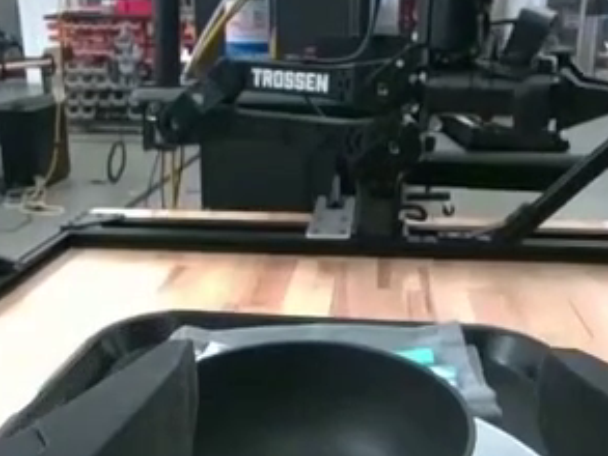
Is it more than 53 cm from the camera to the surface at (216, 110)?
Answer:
yes
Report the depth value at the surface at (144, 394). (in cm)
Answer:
8.3 cm
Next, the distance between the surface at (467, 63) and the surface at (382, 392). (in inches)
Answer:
18.4 in
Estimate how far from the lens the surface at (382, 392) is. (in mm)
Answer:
342 mm
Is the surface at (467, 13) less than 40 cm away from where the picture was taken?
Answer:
no
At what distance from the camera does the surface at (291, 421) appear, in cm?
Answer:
34.6 cm
